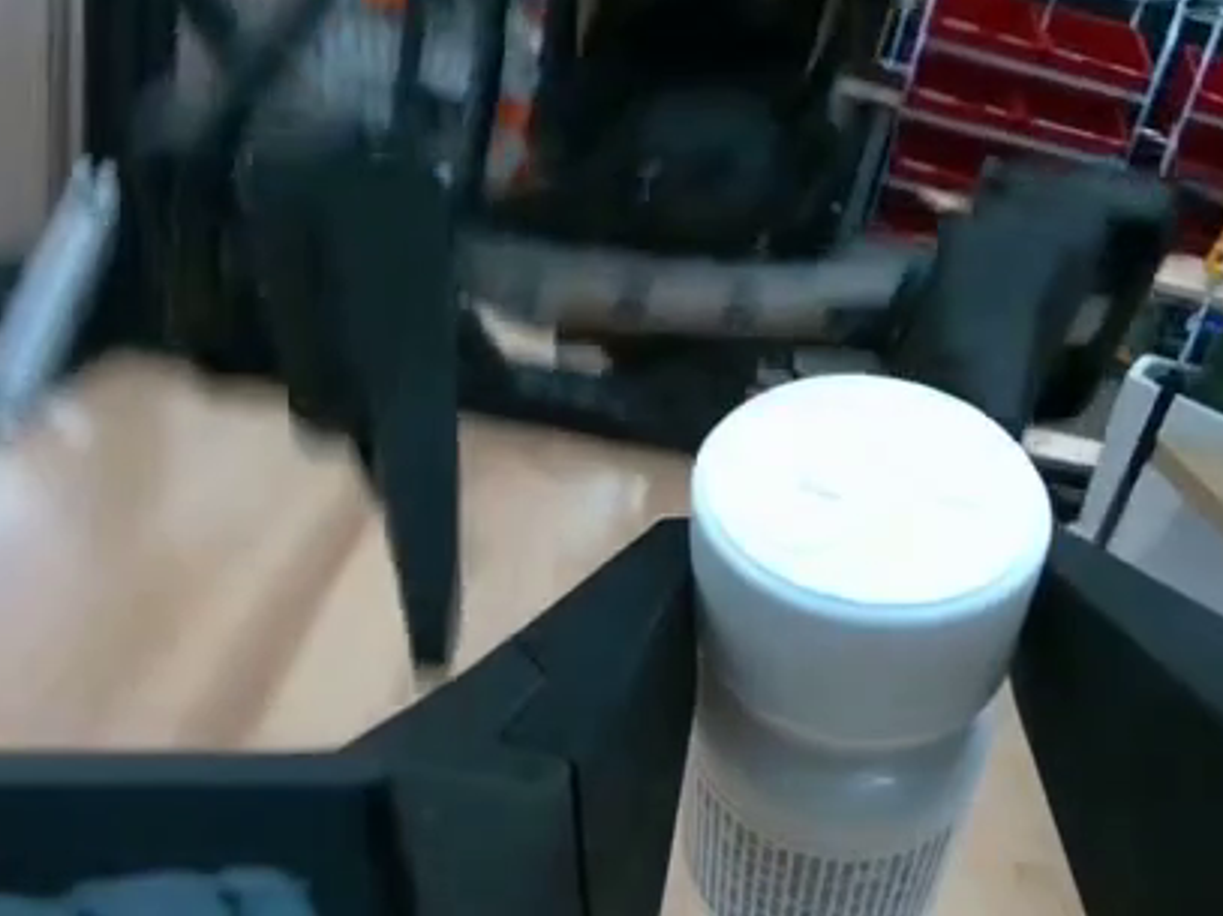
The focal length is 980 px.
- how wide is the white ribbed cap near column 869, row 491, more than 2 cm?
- yep
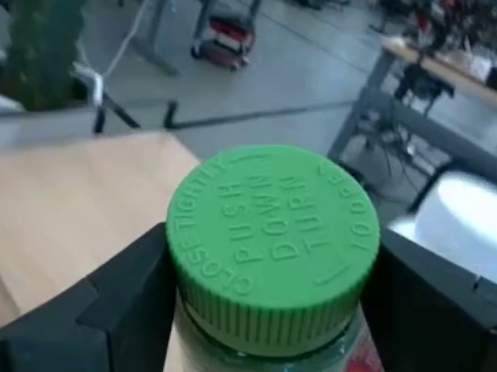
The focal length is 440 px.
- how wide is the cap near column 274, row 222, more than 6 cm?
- nope
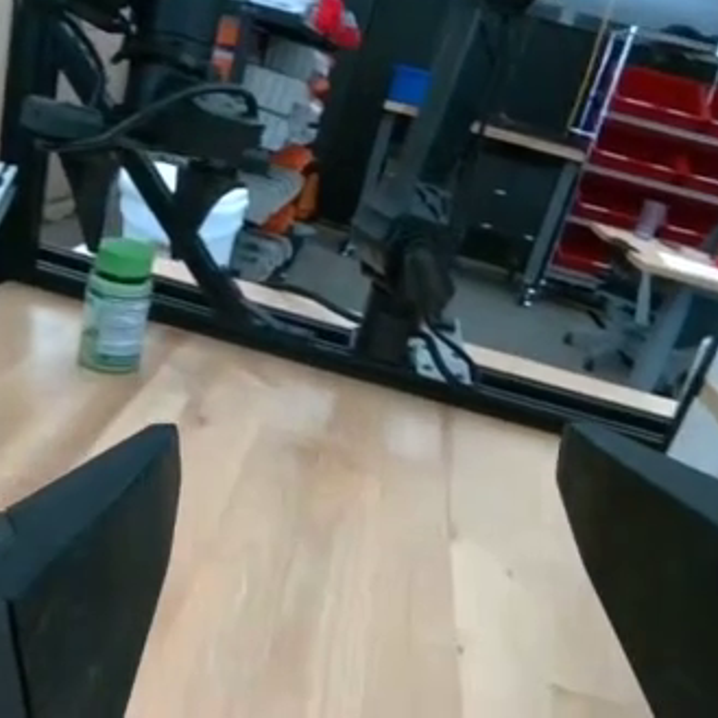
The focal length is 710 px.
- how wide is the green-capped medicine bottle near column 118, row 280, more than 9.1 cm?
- nope
